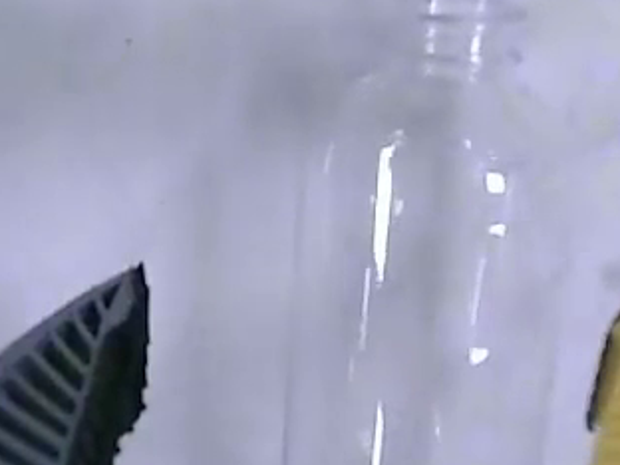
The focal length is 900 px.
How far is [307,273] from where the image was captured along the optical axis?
0.557ft

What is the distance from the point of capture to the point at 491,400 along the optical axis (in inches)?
7.21

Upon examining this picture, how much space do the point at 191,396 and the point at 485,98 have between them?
0.078 m

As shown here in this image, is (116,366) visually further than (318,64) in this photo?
No

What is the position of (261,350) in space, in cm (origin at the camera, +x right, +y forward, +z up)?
(-0.9, 17.3, -2.2)

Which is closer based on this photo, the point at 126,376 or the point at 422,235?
the point at 126,376

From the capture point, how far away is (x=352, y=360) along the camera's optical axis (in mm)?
177

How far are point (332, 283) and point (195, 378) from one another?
0.032m

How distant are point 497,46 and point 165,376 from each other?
0.086 m

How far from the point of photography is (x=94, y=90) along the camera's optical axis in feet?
0.505

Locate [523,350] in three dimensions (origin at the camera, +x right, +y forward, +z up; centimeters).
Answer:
(4.1, 18.1, -2.2)

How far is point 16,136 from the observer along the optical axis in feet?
0.507

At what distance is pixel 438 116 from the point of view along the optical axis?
0.537 ft

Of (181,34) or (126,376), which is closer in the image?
(126,376)

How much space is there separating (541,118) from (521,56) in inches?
0.47

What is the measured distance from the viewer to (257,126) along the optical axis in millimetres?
160

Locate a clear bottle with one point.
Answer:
(424, 314)

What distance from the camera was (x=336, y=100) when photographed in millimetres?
160
